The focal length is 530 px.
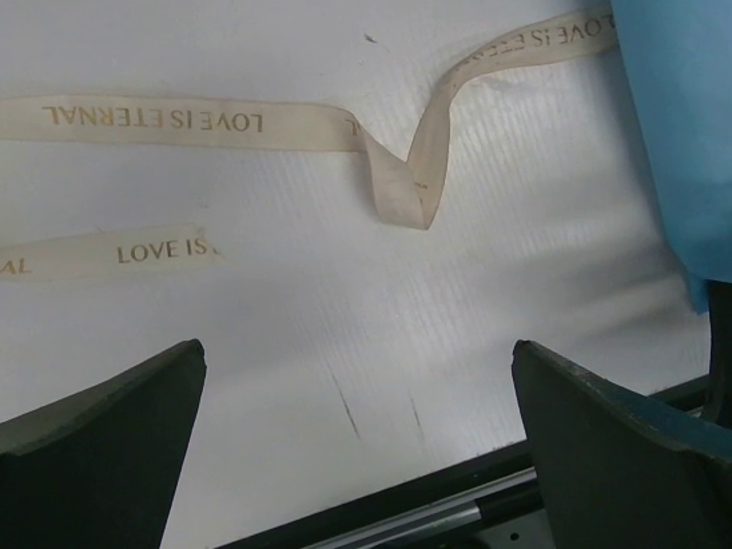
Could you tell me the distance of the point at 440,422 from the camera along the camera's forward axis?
13.78 inches

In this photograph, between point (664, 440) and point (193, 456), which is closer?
point (664, 440)

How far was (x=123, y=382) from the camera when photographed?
0.112 m

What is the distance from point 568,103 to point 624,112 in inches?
1.37

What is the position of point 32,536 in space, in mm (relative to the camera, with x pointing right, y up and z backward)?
(-47, -37, -74)

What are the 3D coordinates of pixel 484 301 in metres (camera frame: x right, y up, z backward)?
(0.072, -0.018, -0.335)

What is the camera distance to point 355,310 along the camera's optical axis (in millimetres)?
328

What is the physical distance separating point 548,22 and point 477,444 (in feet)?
0.848

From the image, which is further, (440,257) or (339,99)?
(440,257)

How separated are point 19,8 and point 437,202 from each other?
0.240 metres

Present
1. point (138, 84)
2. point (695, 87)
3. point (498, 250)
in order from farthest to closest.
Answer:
point (498, 250), point (138, 84), point (695, 87)

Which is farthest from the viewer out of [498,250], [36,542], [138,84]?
[498,250]

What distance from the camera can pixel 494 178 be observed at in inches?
12.58

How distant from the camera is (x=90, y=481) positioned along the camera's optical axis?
9.0 centimetres

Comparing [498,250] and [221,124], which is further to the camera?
[498,250]

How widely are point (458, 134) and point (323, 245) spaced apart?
0.327 feet

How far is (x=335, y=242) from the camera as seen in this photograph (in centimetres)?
31.8

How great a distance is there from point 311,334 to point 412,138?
0.423 feet

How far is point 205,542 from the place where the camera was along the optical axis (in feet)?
1.172

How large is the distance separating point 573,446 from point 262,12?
267 millimetres

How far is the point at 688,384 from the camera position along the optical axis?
1.191 ft

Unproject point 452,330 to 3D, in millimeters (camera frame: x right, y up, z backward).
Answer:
(53, -36, -337)

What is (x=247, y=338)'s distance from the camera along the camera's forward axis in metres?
0.325
